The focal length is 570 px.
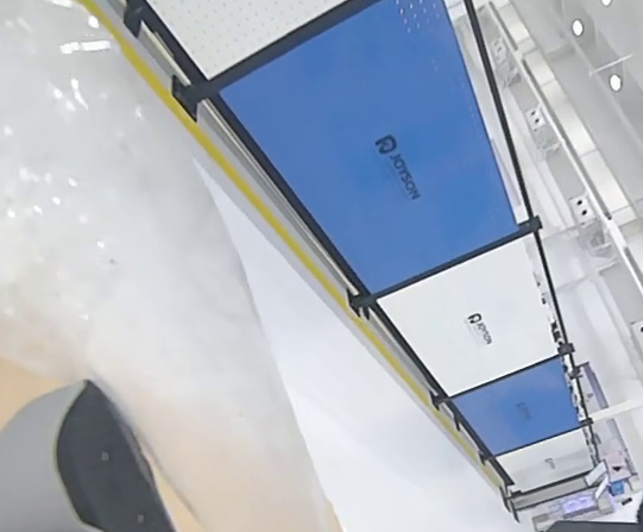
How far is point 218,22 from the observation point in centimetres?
221.7

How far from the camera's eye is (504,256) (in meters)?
3.047

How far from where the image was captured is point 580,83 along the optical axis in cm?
751.1

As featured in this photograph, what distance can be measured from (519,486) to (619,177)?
13.337ft

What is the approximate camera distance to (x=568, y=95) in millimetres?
7468

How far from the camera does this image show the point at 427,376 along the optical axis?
3.856 m

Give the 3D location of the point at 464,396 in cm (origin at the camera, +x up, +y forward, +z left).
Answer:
(-94.2, 403.1, -104.8)

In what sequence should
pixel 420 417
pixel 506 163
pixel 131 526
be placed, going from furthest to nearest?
pixel 420 417
pixel 506 163
pixel 131 526

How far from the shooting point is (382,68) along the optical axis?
7.673 feet

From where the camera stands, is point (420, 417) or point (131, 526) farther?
point (420, 417)

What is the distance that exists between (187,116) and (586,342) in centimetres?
528.6

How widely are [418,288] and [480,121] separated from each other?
101.8cm

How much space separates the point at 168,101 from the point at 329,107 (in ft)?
1.991

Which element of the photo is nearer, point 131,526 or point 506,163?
point 131,526

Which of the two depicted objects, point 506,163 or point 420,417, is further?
point 420,417

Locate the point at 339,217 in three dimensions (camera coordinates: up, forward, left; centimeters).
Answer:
(22.4, 282.3, -9.1)

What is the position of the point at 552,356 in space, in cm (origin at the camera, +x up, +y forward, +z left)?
(-59.2, 371.9, -157.4)

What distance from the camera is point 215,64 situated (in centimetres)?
231.8

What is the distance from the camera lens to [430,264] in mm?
3072

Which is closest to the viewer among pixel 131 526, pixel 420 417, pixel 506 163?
pixel 131 526

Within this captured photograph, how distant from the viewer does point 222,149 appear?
248.9 centimetres

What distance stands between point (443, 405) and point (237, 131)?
2662 millimetres

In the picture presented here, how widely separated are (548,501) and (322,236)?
4.028 metres
